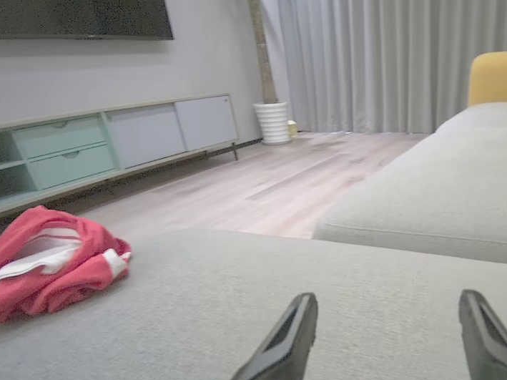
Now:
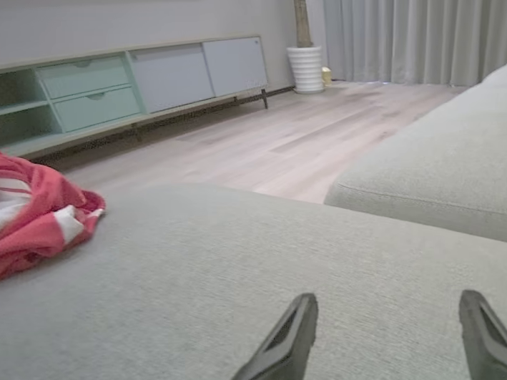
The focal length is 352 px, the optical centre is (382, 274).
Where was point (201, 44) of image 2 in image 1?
[173, 104]
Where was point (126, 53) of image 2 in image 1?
[102, 114]
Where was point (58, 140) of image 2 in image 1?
[34, 197]
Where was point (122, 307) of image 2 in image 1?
[179, 319]
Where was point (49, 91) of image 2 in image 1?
[26, 152]
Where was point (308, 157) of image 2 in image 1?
[282, 203]
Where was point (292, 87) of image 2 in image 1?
[260, 139]
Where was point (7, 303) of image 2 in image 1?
[74, 325]
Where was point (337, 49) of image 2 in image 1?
[301, 103]
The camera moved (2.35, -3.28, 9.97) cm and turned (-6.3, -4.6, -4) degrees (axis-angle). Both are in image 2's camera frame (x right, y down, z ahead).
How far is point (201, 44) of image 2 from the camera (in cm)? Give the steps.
Match in image 1: (173, 104)
Lens distortion: too large to triangulate
Depth ≈ 212.6 cm
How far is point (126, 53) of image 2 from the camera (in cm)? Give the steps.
Match in image 1: (102, 114)
Lens distortion: too large to triangulate
Depth ≈ 176.5 cm
